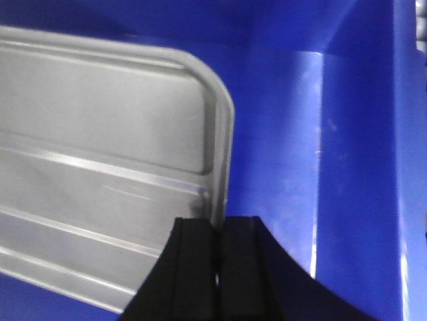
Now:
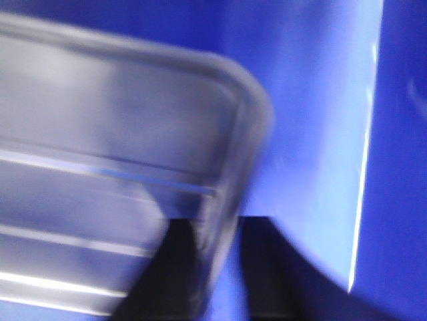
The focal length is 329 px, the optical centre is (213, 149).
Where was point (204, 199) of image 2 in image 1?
[228, 151]
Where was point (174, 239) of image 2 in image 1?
on the gripper
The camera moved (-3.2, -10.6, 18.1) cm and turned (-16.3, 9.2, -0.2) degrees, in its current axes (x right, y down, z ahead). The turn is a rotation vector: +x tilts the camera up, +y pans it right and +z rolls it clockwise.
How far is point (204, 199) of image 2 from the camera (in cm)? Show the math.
Same point in image 1: (228, 151)
Lens distortion: small
Corrected for the turn = (228, 151) rotated by (16.3, -9.2, 0.2) degrees = (174, 54)
Disparity in y = 54 − 199 = -145 px
Pixels from centre = 54 − 149 = -95 px
Depth = (focal length × move down − pixels from centre × move ahead) / disparity = (329 × (-10.6) − (-95) × 18.1) / (-145) = (-3487.4 − (-1719.5)) / (-145) = -1767.9 / (-145) = 12.2 cm
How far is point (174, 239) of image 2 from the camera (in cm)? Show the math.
Same point in image 1: it moves with the camera, so can't triangulate
Depth by eye ≈ 9.5 cm
